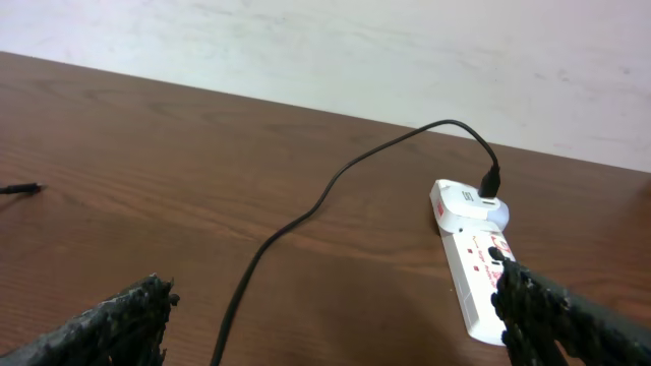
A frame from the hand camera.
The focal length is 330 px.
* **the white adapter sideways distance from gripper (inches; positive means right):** 5.7
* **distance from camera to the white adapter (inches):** 12.8
